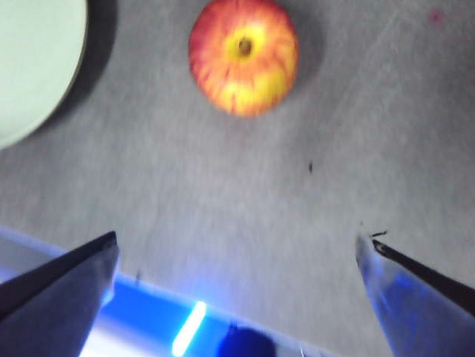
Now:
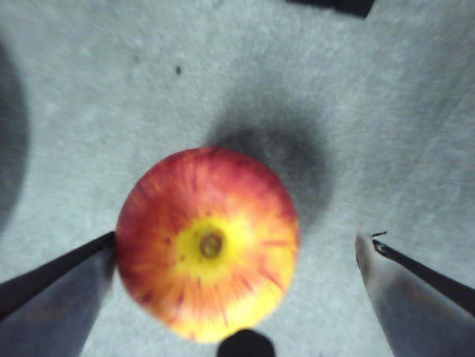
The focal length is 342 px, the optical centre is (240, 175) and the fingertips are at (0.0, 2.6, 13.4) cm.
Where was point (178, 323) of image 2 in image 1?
[225, 88]
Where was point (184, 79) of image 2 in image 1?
out of view
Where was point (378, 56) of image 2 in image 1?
out of view
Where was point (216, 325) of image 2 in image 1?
[247, 88]
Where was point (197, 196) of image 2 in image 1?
[239, 12]
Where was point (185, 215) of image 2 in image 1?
[231, 22]
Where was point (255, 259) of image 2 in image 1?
[271, 50]
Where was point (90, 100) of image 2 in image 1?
out of view
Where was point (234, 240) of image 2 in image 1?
[259, 40]
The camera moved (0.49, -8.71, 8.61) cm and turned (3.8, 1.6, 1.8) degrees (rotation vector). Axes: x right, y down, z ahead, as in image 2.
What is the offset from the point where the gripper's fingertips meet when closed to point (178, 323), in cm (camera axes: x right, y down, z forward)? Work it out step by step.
Same point in image 1: (225, 88)
Lens distortion: small
Corrected for the turn = (225, 88) rotated by (-3.8, -1.6, -1.8) degrees = (213, 112)
Disparity in y = 112 - 323 = -211 px
Pixels from centre = 112 - 175 = -63 px
Depth = (focal length × move down - pixels from centre × move ahead) / disparity = (342 × (-8.71) - (-63) × 8.61) / (-211) = (-2978.82 - (-542.43)) / (-211) = -2436.39 / (-211) = 11.5 cm
Right of the camera = (x - centre x) × depth / focal length = (178 - 240) × 11.5 / 342 = -2.1 cm
Down from the camera = (y - centre y) × depth / focal length = (323 - 175) × 11.5 / 342 = 5.0 cm
Offset = (right, down, depth) - fingertips = (-2.1, 5.0, 11.5) - (0.0, 2.6, 13.4) = (-2.1, 2.4, -1.9) cm
Is that point where the fingertips would close? maybe
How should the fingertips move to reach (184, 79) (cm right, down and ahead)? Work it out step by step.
Same point in image 1: out of view, so can't triangulate
Estimated depth ≈ 18.3 cm
Right of the camera = (x - centre x) × depth / focal length = (184 - 240) × 18.3 / 342 = -3.0 cm
Down from the camera = (y - centre y) × depth / focal length = (79 - 175) × 18.3 / 342 = -5.1 cm
Offset = (right, down, depth) - fingertips = (-3.0, -5.1, 18.3) - (0.0, 2.6, 13.4) = (-3.0, -7.7, 4.9) cm
Is that point where the fingertips would close? no
